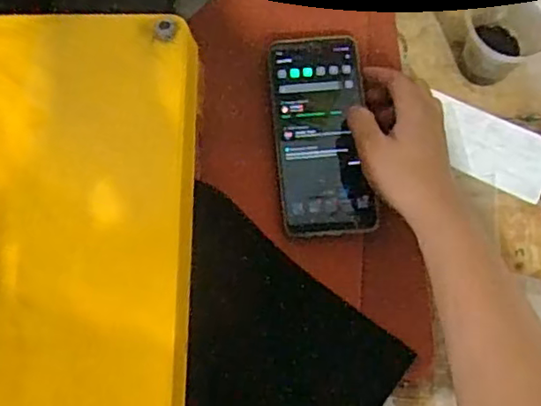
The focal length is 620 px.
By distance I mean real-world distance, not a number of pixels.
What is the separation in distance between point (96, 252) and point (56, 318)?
0.140 ft

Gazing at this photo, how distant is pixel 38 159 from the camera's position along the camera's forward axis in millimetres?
370

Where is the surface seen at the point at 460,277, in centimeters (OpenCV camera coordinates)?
(11.9, 4.7, 38.3)

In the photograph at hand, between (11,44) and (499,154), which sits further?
(499,154)

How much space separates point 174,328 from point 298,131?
21.0 centimetres

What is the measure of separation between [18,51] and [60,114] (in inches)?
1.93

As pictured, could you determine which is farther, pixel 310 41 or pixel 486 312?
pixel 310 41

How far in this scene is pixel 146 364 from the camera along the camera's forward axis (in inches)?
13.54

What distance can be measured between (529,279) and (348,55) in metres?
0.237

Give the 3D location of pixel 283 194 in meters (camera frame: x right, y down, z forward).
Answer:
(0.011, -0.007, 0.488)

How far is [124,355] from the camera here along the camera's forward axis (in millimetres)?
347

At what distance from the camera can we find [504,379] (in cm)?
33.8

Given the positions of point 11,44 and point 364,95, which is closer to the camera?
point 11,44

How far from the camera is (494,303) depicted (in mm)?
361

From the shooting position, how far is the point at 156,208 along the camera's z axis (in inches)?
14.07

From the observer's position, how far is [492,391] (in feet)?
1.120

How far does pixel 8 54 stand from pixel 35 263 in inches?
5.12

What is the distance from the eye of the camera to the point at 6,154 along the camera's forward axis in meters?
0.372

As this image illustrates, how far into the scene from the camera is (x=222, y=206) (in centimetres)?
47.2

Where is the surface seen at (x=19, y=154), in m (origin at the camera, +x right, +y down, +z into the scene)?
(-0.149, -0.029, 0.372)

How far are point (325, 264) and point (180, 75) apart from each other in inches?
7.77
